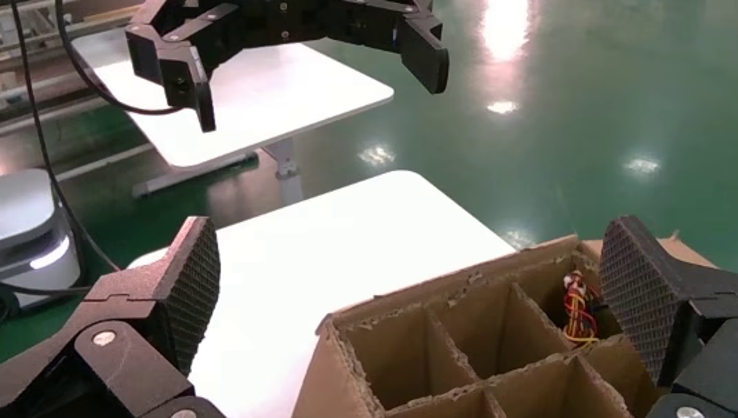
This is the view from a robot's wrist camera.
Relative to the camera, the surface at x=189, y=116 sits at a depth of 1.46 meters.
Measured from the camera, the surface at x=237, y=262 is 1.00 meters away.
Relative to the camera, the surface at x=148, y=164 sits at a depth of 2.55 meters.
The segment joining the surface at x=189, y=116 and the surface at x=269, y=370 has a length of 0.85 meters.
Between the surface at x=684, y=123 and the surface at x=42, y=260, the more distant from the lens is the surface at x=684, y=123.
Between the surface at x=208, y=146 and the surface at x=269, y=370, the one more in the foreground is the surface at x=269, y=370.
The surface at x=208, y=146 lies at a distance from the surface at x=42, y=260 of about 0.82 meters.
